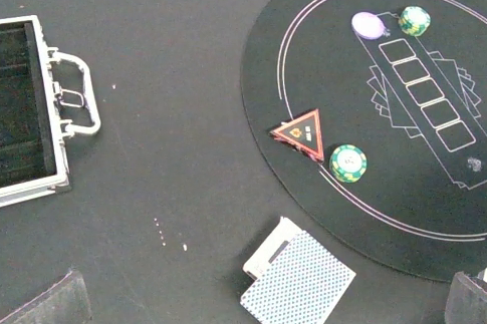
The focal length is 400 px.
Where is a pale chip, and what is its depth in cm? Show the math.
Location: (369, 24)
Endpoints: (351, 26), (384, 26)
Size in pixels = 384 − 351 = 33 px
Real size ≈ 4.8 cm
Distance from the camera = focal length × real size ÷ size in pixels = 400 × 4.8 ÷ 33 = 58.2 cm
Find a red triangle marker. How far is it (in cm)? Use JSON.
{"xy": [300, 132], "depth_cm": 45.0}
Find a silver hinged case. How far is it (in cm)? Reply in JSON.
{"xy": [61, 124], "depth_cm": 39.9}
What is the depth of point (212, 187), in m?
0.419
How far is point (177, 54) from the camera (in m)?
0.484
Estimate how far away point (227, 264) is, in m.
0.387
